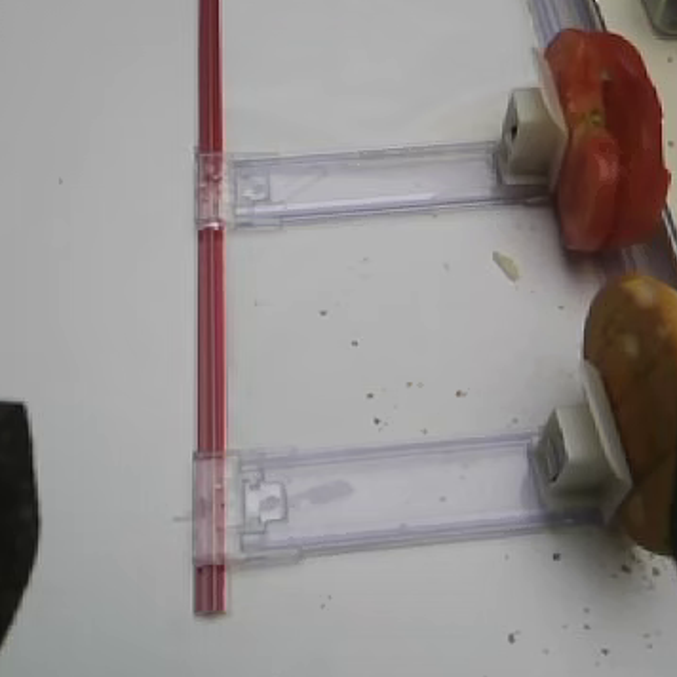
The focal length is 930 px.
What's the sideways correction so the jaws line up with the red strip?
left by 5.8 centimeters
The red strip: how far in front of the fingers, along the direction the hand points?
26.5 centimeters
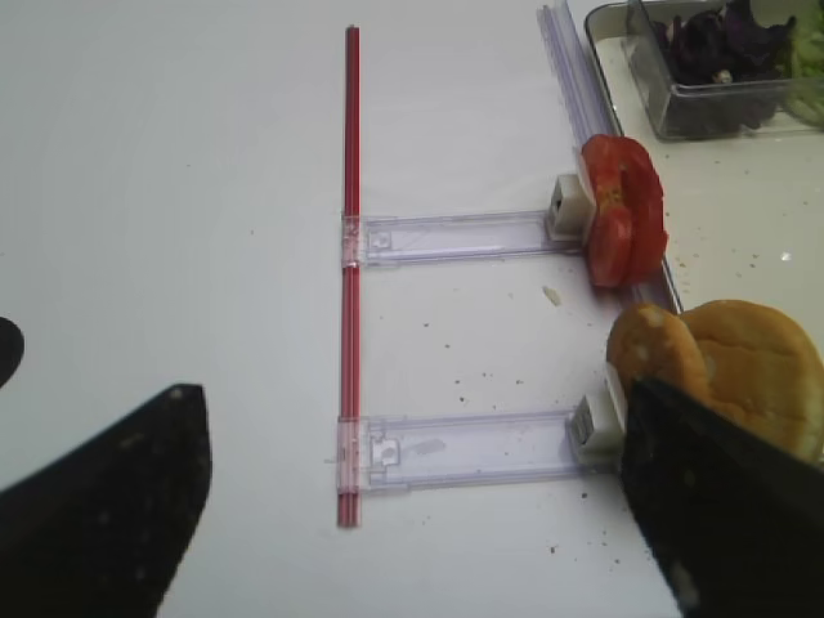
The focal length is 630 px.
What's the sideways correction so the jaws line up with the red strip?
left by 3.6 centimeters
The red strip: how far in front of the fingers, along the direction the hand points?
23.6 centimeters
